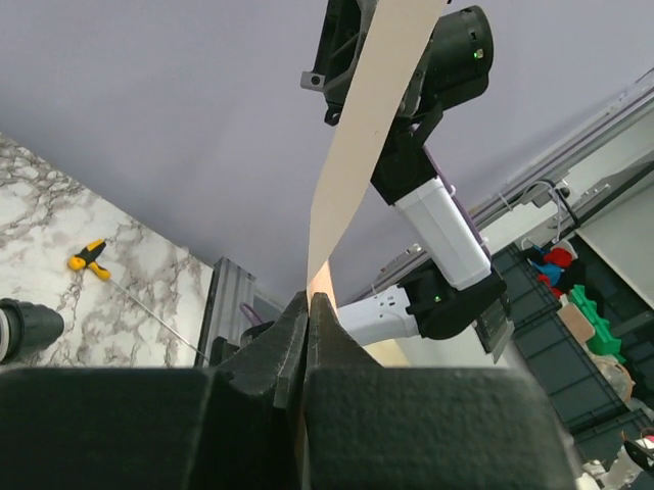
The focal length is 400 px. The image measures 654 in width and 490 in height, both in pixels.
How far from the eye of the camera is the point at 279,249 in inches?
33.68

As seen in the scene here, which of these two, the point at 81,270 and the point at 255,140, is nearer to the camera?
the point at 81,270

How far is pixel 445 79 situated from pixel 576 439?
2.366m

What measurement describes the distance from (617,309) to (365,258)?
2403mm

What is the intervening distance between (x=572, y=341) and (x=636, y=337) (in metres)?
0.419

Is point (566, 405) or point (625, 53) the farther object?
point (566, 405)

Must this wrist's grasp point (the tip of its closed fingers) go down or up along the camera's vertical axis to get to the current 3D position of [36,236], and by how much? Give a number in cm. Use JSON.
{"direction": "up", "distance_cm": 3.8}

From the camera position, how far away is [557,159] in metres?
0.748

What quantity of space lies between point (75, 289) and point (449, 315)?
509mm

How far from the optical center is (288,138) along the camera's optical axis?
27.55 inches

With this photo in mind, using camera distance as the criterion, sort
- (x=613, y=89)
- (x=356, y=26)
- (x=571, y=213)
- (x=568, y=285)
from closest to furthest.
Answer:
1. (x=356, y=26)
2. (x=571, y=213)
3. (x=613, y=89)
4. (x=568, y=285)

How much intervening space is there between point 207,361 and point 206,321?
85 millimetres

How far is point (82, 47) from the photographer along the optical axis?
0.586m

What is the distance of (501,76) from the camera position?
666mm

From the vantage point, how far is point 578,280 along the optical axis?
2.649m

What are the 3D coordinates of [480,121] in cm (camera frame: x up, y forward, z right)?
(23.0, 71.5, 27.0)

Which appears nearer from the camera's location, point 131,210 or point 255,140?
point 255,140

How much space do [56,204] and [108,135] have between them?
0.143 metres

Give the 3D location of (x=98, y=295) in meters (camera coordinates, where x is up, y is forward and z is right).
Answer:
(-0.066, 0.576, -0.336)

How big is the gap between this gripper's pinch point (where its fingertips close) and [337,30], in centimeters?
19.1

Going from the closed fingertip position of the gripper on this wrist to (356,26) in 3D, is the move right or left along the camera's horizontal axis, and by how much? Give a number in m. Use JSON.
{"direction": "right", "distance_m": 0.023}

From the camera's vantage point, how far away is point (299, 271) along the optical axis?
897 millimetres

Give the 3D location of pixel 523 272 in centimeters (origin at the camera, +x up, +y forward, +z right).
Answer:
(-14.9, 268.0, 129.9)

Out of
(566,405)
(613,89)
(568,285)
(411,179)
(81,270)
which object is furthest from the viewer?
(568,285)

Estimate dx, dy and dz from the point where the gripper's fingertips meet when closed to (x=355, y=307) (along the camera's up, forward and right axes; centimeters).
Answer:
(-6.2, 40.9, 4.1)

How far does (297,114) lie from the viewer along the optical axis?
2.216 ft

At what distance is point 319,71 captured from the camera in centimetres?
26.8
